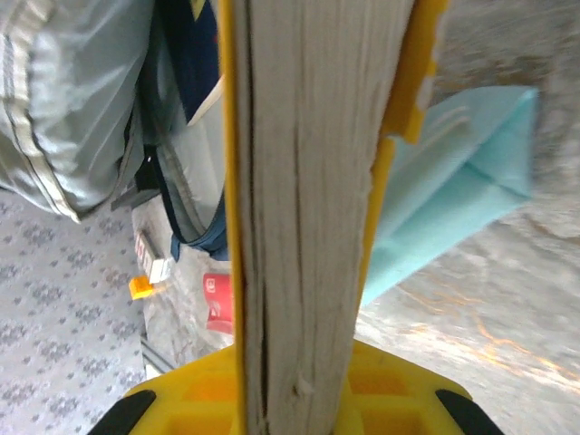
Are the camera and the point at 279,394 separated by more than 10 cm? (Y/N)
N

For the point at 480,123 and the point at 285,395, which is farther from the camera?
The point at 480,123

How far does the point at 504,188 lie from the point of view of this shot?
18.2 cm

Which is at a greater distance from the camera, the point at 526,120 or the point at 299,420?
The point at 526,120

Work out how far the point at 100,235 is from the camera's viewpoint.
73.8 cm

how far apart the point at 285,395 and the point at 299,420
0.7 cm

